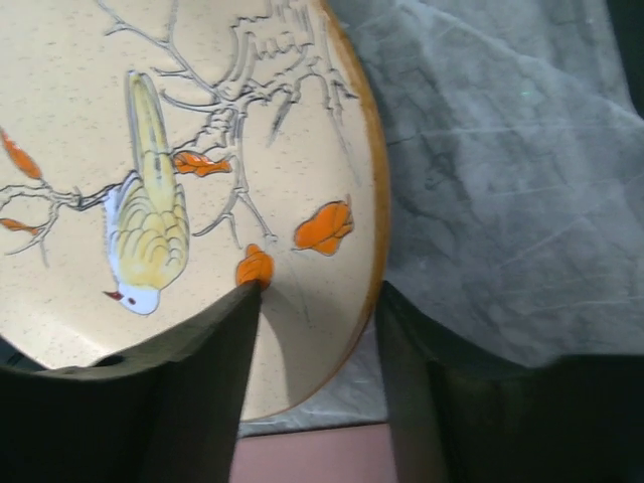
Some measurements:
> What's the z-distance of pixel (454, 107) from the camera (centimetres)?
about 12.3 cm
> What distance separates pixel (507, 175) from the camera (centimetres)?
about 12.9 cm
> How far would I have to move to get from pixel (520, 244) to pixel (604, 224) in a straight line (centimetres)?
about 2.6 cm
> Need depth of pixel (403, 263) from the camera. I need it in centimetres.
about 15.5 cm
